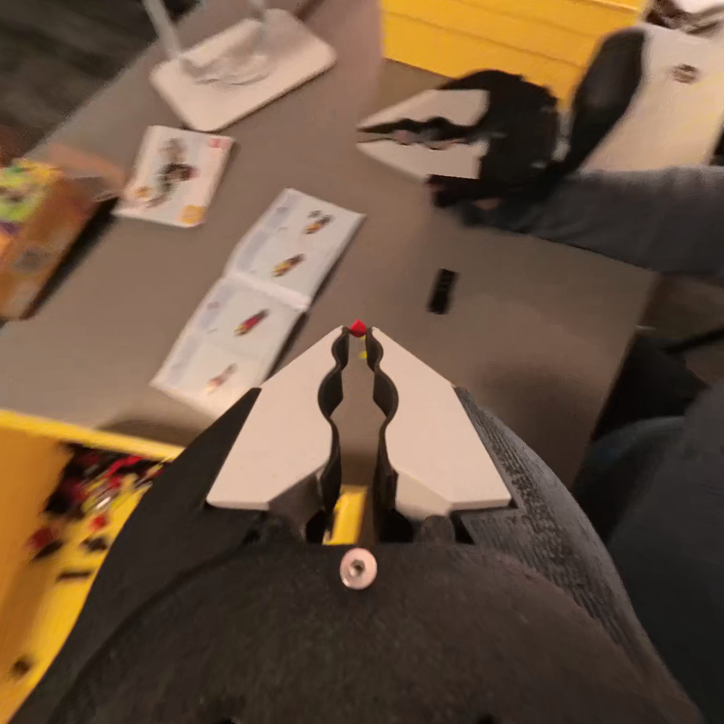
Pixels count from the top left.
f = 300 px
What's the camera's distance to the spot at (206, 146)?
(A) 0.184 m
(B) 0.382 m

B

What's the front-to-back distance from the spot at (160, 634) to the spot at (112, 487), relative to the camera?
(A) 0.771 m
(B) 0.346 m
(C) 0.516 m
(D) 0.232 m

D

Report the depth value at the spot at (693, 156).
(A) 0.111 m
(B) 0.199 m
(C) 0.357 m

C

I'm trying to tell which is farther from the camera, the spot at (311, 612) or the spot at (120, 213).
(A) the spot at (120, 213)
(B) the spot at (311, 612)

A

From this vantage point, how far off is the spot at (692, 26)?
(A) 3.113 m
(B) 1.624 m
(C) 0.442 m
(D) 0.848 m

C

In three-dimensional space, how far apart are the spot at (112, 487) and the spot at (206, 146)?
(A) 0.184 m
(B) 0.401 m

B

